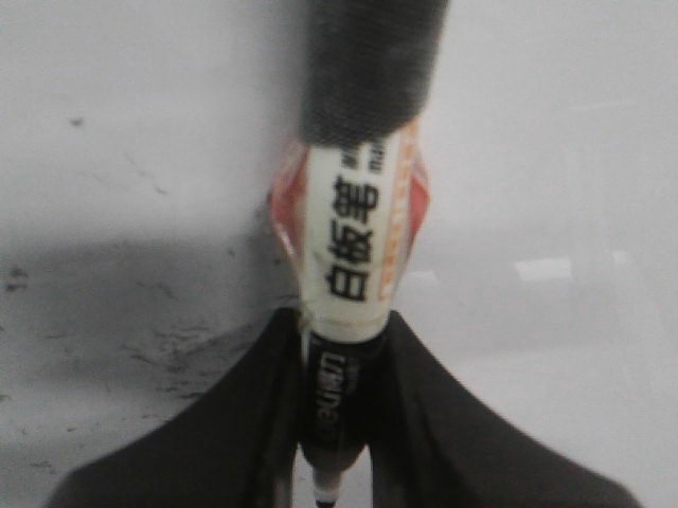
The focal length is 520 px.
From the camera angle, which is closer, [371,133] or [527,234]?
[371,133]

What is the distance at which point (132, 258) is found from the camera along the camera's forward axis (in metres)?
0.11

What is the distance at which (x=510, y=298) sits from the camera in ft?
0.40

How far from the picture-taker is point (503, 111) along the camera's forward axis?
0.314 feet

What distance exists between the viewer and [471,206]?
0.11m

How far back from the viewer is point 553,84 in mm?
93

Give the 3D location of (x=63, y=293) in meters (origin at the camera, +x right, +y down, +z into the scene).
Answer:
(-0.060, 0.014, 0.113)

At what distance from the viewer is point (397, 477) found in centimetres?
8.1

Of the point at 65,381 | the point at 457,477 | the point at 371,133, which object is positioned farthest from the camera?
the point at 65,381

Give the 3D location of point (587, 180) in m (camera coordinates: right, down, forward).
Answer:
(0.050, -0.010, 0.105)

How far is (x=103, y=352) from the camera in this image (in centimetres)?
12.3

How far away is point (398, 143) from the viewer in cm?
8.2

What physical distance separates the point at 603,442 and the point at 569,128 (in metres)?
0.11

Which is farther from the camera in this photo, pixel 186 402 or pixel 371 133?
pixel 186 402

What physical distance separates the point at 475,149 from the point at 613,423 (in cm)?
10.2

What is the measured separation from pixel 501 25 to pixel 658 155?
0.04 metres

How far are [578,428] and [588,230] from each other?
2.77 inches

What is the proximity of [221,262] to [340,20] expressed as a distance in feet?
0.19

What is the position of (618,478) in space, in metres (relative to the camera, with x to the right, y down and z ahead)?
(0.088, 0.079, 0.166)

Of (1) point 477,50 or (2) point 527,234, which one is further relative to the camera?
(2) point 527,234

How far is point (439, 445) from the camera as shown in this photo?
6.7 centimetres

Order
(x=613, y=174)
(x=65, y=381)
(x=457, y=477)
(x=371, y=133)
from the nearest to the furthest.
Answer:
(x=457, y=477), (x=371, y=133), (x=613, y=174), (x=65, y=381)

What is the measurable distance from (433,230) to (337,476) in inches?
2.25
